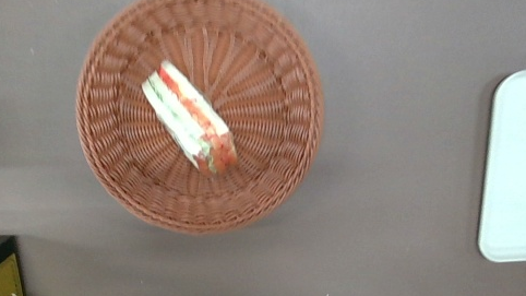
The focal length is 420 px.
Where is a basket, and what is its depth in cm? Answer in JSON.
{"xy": [124, 165], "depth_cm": 54.7}
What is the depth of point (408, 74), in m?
0.544
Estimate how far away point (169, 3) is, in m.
0.478
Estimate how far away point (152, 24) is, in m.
0.498
